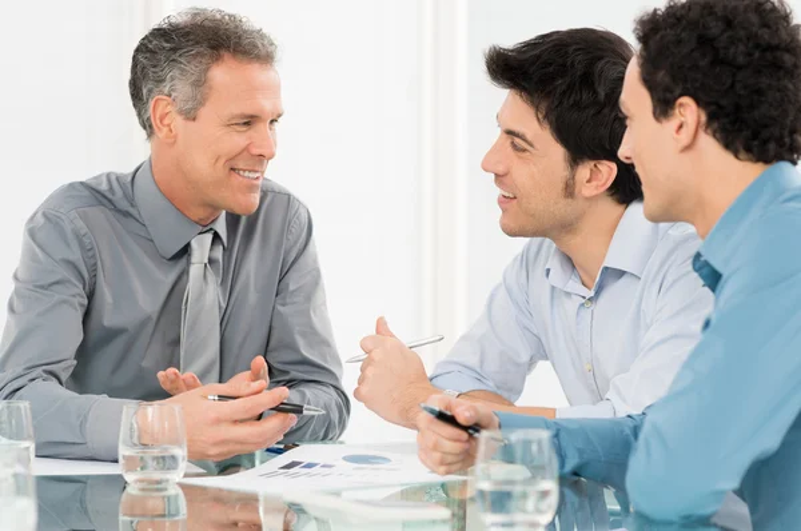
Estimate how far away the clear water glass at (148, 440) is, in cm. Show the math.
Opposite edges: (149, 402), (149, 489)
Real size ~ 8.8 cm
Size in the image = 489 - 402 = 87 px
Focal length ~ 2290 px
Depth = focal length * real size / size in the image = 2290 * 8.8 / 87 = 231.6 cm
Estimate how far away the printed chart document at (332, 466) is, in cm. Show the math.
Opposite edges: (183, 480), (423, 466)
Real size ~ 25.5 cm
Size in the image = sqrt((423 - 183)**2 + (480 - 466)**2) = 240 px
Depth = focal length * real size / size in the image = 2290 * 25.5 / 240 = 243.3 cm
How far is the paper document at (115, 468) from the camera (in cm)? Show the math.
Opposite edges: (32, 466), (199, 467)
Real size ~ 18.3 cm
Size in the image = sqrt((199 - 32)**2 + (467 - 466)**2) = 167 px
Depth = focal length * real size / size in the image = 2290 * 18.3 / 167 = 250.9 cm
